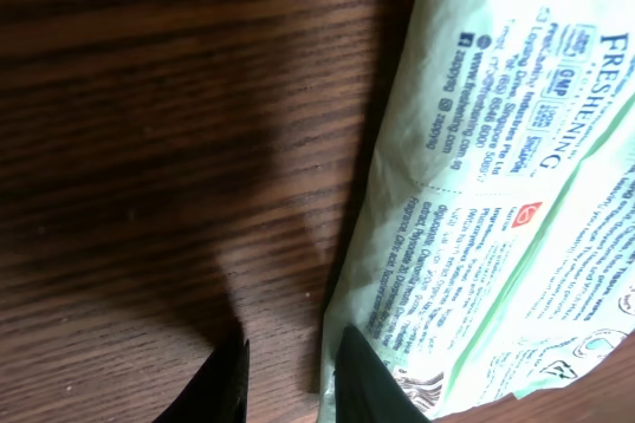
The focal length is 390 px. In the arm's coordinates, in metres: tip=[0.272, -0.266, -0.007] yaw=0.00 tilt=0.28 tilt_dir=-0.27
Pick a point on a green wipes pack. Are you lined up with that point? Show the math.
Green wipes pack: pixel (501, 281)
Going straight down, the gripper lands at: (279, 337)
Offset right in the picture ≈ 0.053 m
Offset up in the picture ≈ 0.016 m
Picture right, in the arm's axes = (cos(yaw), sin(yaw)) = (cos(0.00), sin(0.00)) = (1.000, 0.000)
Picture up, in the arm's axes = (-sin(yaw), cos(yaw)) = (0.000, 1.000)
Move = offset right * picture right + offset up * picture up = 0.053 * (1.000, 0.000) + 0.016 * (0.000, 1.000) = (0.053, 0.016) m
New position = tip + move = (0.272, -0.266) + (0.053, 0.016) = (0.325, -0.250) m
Distance to move = sqrt(0.053^2 + 0.016^2) = 0.055 m
Lined up (within 0.02 m)? 0.055 >= 0.02, so no
